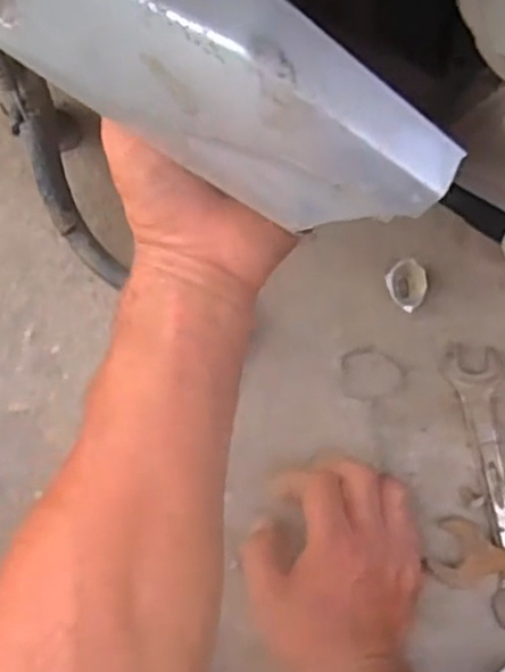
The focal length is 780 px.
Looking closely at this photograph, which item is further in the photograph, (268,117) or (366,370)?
(366,370)

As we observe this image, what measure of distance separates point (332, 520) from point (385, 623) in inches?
2.69

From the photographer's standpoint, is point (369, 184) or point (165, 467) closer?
point (369, 184)

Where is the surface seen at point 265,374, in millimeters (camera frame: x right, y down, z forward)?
(9, 27, 550)

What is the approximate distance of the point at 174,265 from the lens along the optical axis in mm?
359

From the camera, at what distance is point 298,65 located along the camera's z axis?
0.775ft

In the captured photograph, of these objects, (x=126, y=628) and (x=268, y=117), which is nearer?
(x=268, y=117)

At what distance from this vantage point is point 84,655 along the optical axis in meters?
0.280

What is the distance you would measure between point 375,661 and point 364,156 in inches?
12.01

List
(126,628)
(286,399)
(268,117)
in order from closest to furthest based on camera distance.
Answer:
(268,117), (126,628), (286,399)

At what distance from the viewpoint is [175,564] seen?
309mm

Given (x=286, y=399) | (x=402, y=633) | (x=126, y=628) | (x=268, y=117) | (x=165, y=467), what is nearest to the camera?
(x=268, y=117)

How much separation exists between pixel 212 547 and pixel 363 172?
6.54 inches

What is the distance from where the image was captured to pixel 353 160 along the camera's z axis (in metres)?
0.253

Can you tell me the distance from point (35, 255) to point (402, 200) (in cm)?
36.8

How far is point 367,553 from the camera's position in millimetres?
471

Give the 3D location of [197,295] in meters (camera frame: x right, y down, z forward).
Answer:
(-0.025, -0.019, 0.354)

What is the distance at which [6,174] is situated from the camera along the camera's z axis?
574 mm

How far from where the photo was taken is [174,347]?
33.9 centimetres

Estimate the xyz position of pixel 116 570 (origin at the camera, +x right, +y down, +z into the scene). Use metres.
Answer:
(-0.052, 0.090, 0.299)

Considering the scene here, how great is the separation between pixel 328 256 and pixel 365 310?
48 millimetres

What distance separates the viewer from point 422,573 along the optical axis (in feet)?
1.688

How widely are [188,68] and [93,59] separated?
4.2 centimetres
